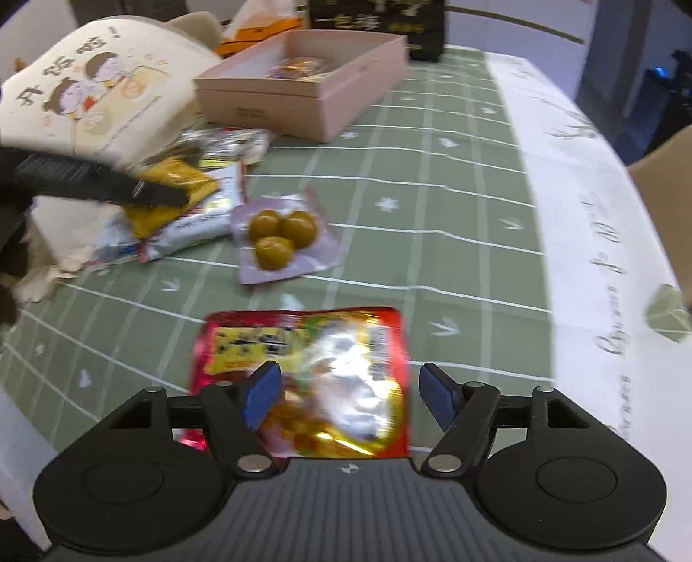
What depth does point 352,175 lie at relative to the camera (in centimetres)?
26.9

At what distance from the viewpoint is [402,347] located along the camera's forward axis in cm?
18.4

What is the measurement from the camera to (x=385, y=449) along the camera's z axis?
6.11 inches

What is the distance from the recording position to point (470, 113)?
1.056ft

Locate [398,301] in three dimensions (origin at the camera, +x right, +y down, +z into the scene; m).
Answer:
(0.032, 0.006, 0.203)

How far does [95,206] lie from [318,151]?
0.267m

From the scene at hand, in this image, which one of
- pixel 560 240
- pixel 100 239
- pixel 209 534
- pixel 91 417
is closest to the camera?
pixel 209 534

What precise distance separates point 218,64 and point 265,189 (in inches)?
9.37

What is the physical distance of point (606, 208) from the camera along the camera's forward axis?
233 mm

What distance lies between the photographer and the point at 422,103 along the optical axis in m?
0.335

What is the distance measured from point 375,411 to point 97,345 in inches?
8.86

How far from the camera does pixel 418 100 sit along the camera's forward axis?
342 mm

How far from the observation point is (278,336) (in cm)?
18.6

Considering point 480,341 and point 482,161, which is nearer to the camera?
point 480,341

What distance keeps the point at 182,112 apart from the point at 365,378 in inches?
16.32

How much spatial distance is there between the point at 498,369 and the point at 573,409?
11.0 cm

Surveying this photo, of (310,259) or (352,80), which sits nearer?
(310,259)

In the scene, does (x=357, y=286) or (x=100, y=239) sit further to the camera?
(x=100, y=239)

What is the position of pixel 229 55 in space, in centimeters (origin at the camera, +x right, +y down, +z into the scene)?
(-20.1, -39.9, 40.6)

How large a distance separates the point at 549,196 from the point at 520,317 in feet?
0.448

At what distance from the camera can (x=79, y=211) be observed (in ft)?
0.857

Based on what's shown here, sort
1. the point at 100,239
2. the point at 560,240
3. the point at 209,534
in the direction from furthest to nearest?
the point at 100,239 → the point at 560,240 → the point at 209,534

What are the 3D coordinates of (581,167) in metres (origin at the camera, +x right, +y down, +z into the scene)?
(0.253, -0.136, 0.264)
